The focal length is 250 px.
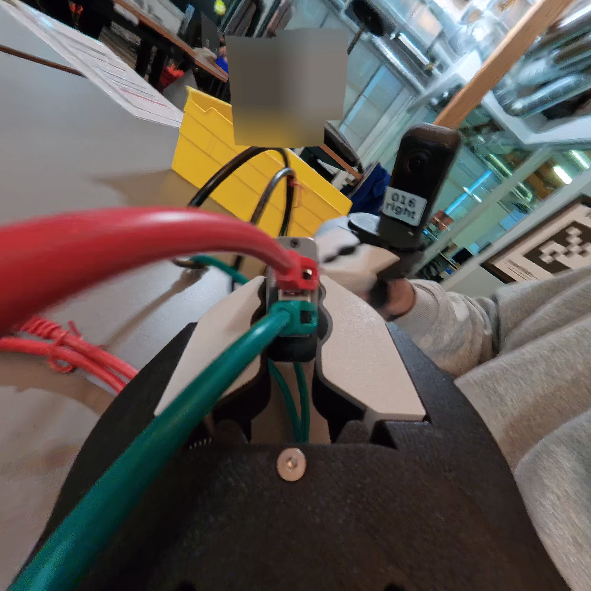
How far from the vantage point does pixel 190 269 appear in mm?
236

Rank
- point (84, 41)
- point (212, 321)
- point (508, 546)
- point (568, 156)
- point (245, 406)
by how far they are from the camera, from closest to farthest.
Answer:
point (508, 546) → point (245, 406) → point (212, 321) → point (84, 41) → point (568, 156)

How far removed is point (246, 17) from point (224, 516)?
4.415ft

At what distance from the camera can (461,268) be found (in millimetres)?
2911

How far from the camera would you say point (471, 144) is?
15.627 feet

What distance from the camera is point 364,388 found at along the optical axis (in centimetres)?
6.9

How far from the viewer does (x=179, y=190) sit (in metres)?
0.33

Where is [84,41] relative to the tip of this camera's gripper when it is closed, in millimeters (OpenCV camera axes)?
(-432, -512, 364)

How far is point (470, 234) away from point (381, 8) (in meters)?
3.74

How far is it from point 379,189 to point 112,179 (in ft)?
6.42

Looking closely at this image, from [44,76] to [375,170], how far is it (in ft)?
5.98

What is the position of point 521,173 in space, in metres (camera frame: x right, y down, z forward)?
(2.885, -1.555, 3.159)

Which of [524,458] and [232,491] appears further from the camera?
[524,458]

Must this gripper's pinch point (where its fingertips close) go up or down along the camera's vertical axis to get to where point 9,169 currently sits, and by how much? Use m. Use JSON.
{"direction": "up", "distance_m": 0.088}

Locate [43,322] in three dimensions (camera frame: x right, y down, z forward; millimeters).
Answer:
(-127, 14, 125)

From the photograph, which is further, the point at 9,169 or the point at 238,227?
the point at 9,169

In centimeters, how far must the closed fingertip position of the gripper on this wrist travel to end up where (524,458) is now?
26.6

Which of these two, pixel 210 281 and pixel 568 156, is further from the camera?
pixel 568 156

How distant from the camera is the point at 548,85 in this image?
8.664 ft

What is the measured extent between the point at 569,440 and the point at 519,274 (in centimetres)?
67.2

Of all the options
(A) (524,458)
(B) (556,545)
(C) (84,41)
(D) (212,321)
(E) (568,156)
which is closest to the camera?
(D) (212,321)

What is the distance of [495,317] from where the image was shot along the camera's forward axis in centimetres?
35.0

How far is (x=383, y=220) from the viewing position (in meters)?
0.25

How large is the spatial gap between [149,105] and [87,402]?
0.59 meters

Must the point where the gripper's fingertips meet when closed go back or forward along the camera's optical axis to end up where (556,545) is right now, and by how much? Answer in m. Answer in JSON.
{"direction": "forward", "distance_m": 0.030}

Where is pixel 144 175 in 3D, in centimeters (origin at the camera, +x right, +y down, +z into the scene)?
(-18.4, -14.6, 30.1)

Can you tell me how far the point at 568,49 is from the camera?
1.98m
